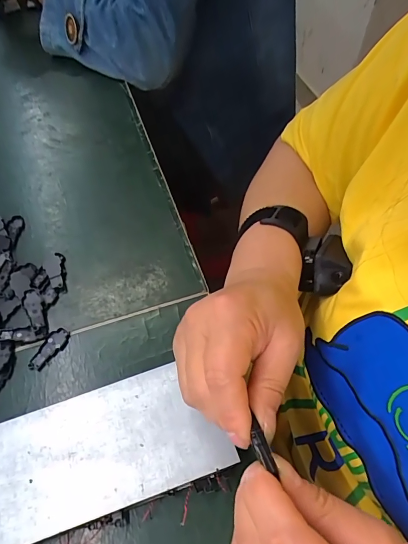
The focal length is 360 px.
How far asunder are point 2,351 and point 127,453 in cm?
13.6

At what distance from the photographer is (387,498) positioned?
0.667 feet

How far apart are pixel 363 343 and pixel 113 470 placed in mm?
178

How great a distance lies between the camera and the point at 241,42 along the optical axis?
0.598m

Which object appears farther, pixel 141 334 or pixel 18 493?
pixel 141 334

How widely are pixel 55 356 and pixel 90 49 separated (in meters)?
0.407

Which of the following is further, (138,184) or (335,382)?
(138,184)

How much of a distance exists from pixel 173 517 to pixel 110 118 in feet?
1.385

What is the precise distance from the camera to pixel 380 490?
20.8cm

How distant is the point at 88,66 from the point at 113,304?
37.6 cm

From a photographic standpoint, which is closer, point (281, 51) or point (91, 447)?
point (91, 447)

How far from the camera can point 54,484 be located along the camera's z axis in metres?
0.216

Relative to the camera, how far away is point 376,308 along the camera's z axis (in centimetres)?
21.7

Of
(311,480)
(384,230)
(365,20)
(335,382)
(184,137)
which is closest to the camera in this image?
(384,230)

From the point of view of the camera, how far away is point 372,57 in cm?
27.9

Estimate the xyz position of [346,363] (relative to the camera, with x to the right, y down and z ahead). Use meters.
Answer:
(0.092, 0.060, 0.231)

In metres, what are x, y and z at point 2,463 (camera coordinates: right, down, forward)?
(-0.133, 0.127, 0.225)

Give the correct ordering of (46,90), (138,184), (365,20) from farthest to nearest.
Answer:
1. (365,20)
2. (46,90)
3. (138,184)

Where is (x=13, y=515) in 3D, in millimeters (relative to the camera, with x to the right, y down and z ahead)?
(-118, 151, 207)

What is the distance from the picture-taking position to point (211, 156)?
0.724 metres

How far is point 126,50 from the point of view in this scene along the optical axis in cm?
46.3

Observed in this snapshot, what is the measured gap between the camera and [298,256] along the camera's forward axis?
0.278m

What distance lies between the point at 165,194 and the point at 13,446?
0.260 metres
